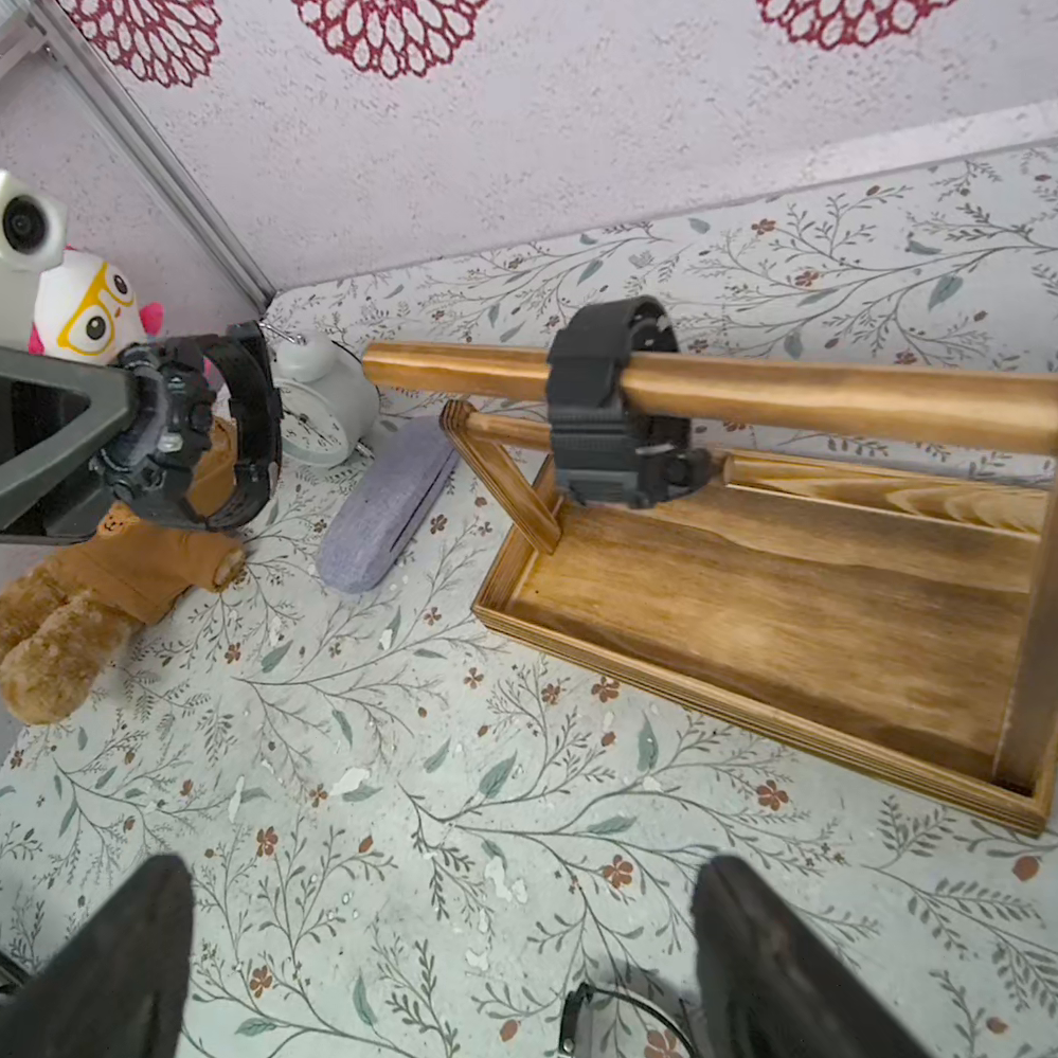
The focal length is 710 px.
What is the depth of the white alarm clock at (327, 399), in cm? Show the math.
Real size: about 11.7 cm
Endpoints: (318, 335), (337, 465)
Apparent size = sqrt((337 - 318)^2 + (465 - 335)^2) = 131 px
Depth = focal length * real size / apparent size = 710 * 11.7 / 131 = 63.4 cm
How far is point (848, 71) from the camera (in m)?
0.546
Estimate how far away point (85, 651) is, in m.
0.588
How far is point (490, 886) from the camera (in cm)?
40.0
